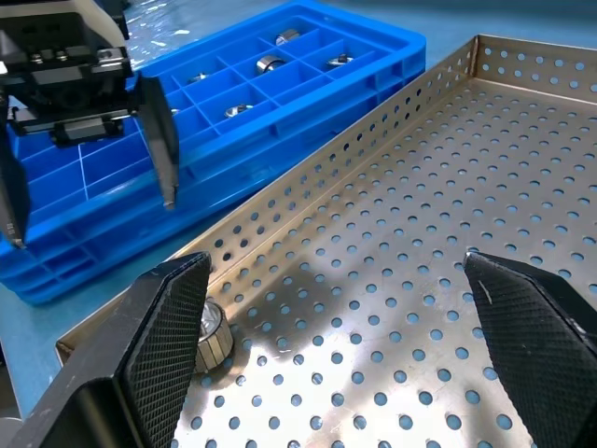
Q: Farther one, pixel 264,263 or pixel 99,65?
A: pixel 264,263
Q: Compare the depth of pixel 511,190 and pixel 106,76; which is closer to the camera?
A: pixel 106,76
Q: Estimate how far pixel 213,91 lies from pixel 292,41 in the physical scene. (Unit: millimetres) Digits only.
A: 107
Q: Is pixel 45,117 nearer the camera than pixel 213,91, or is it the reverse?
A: pixel 45,117
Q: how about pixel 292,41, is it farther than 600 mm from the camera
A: no
